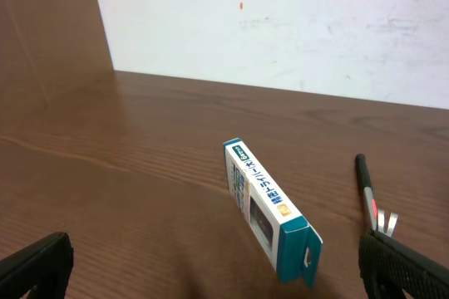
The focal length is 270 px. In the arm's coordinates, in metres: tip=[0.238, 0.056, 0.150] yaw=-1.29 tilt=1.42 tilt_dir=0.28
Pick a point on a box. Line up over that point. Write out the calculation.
Box: pixel (287, 236)
Spot straight below the gripper: below the image
Gap right in the image ≈ 0.048 m
Gap up in the image ≈ 0.073 m
Image right, in the arm's axes = (cos(yaw), sin(yaw)) = (cos(-1.29), sin(-1.29)) = (0.277, -0.961)
Image up, in the arm's axes = (-sin(yaw), cos(yaw)) = (0.961, 0.277)
Move = gap right × image right + gap up × image up = 0.048 × (0.277, -0.961) + 0.073 × (0.961, 0.277) = (0.083, -0.026) m
Target = tip + move = (0.238, 0.056) + (0.083, -0.026) = (0.321, 0.030) m
Length of the move = √(0.083² + (-0.026)²) = 0.087 m
Lined up before moving (within 0.02 m)? 0.087 ≥ 0.02, so no
